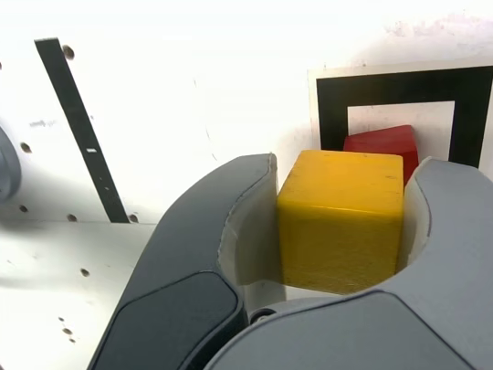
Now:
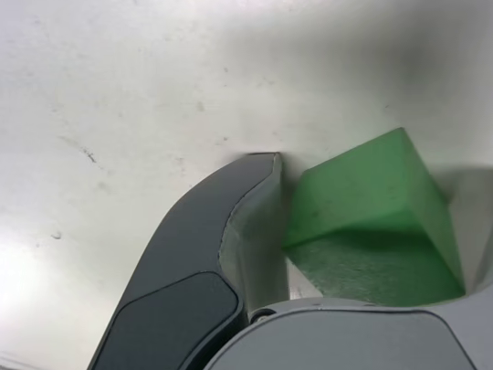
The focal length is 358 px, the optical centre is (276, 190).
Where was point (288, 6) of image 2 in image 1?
hidden
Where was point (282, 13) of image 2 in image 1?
hidden
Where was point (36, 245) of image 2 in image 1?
hidden
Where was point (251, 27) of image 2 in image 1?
hidden
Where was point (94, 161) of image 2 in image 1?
hidden
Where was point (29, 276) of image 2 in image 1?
out of view
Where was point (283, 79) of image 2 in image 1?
hidden
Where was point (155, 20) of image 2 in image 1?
hidden
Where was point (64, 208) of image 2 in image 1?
hidden
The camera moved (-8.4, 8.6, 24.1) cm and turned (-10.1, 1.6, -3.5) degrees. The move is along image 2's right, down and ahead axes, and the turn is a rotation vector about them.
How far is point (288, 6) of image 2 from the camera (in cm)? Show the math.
In image 1: hidden, so can't triangulate
Depth by eye: about 10.1 cm
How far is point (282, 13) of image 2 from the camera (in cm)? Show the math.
In image 1: hidden, so can't triangulate
Depth by eye: about 10.3 cm
